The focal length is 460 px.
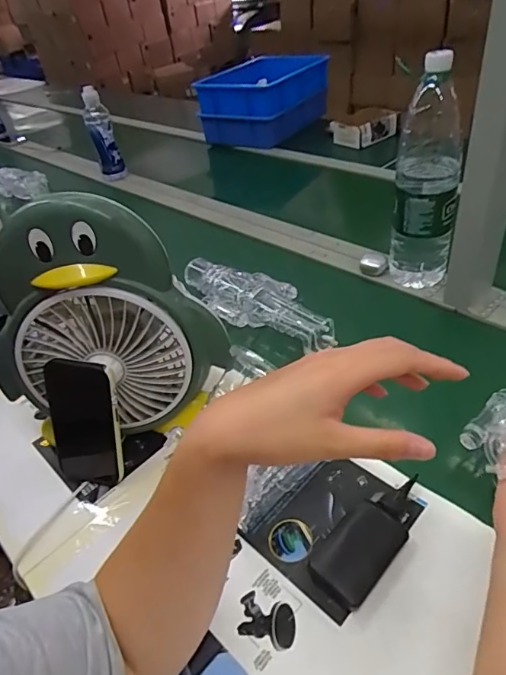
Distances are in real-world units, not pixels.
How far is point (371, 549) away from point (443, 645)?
94 millimetres

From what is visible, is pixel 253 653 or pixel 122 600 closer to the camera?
pixel 122 600

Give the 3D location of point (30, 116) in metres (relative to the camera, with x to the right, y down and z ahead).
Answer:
(-1.164, -1.152, 2.423)

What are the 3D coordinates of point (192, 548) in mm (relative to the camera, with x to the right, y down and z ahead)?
(-43, 151, 333)

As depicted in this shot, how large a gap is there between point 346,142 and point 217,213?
0.46 metres

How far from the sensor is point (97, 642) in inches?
12.28

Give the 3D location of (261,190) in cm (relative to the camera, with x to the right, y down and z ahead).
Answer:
(2.8, -52.2, 164.5)

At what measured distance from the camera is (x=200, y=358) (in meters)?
0.54

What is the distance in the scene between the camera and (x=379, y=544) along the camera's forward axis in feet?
1.42

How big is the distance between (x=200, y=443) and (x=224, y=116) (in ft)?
4.31

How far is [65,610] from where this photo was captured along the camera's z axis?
12.71 inches

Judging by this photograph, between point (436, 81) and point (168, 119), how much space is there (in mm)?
1300

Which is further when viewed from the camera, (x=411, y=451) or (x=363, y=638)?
(x=363, y=638)

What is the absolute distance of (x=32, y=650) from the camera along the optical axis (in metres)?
0.28

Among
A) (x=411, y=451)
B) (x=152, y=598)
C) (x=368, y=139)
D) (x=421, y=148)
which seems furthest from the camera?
(x=368, y=139)

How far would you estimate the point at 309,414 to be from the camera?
25.6 cm

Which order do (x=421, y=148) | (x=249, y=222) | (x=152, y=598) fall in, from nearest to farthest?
(x=152, y=598) → (x=421, y=148) → (x=249, y=222)

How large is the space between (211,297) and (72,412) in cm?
28.9

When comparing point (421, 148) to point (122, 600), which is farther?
point (421, 148)

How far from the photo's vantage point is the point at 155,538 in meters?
0.34

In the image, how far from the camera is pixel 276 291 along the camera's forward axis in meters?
0.72

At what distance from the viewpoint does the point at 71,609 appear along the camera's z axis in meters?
0.33

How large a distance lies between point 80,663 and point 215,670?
0.429 feet
